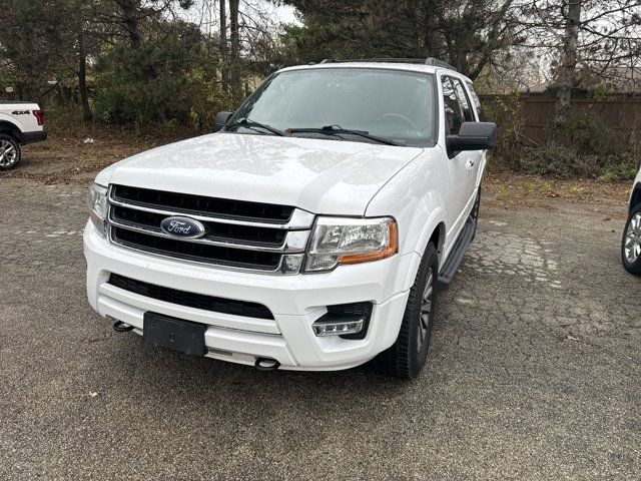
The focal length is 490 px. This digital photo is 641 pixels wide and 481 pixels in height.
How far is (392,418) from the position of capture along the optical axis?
2.67 metres

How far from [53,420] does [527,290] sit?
152 inches

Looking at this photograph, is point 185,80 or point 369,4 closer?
point 369,4

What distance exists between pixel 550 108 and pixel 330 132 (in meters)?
11.7

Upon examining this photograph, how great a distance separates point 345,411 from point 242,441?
1.91 ft

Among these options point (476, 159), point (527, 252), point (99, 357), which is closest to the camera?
point (99, 357)

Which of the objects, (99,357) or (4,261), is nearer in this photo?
(99,357)

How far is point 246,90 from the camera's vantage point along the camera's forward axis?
14430 mm

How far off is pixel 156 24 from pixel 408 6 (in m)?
7.44

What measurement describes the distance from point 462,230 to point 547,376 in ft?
6.39

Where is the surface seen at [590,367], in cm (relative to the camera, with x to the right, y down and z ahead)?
(177, 83, 324)

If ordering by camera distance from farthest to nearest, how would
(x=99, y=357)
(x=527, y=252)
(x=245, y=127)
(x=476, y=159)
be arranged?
(x=527, y=252) → (x=476, y=159) → (x=245, y=127) → (x=99, y=357)

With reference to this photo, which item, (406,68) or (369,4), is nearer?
(406,68)

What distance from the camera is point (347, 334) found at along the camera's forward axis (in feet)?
7.75

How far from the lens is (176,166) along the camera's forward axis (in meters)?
2.62

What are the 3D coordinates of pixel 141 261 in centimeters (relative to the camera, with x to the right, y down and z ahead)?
(-90, 10, 249)

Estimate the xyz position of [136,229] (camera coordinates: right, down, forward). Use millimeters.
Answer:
(-948, -54, 2545)

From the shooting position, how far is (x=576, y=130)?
11883 millimetres

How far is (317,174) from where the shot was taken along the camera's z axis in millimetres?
2473

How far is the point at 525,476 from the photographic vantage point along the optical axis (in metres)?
2.28

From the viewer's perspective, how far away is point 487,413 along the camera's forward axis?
2723mm

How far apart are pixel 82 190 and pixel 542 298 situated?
7.41 m

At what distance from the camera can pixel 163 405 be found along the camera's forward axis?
108 inches
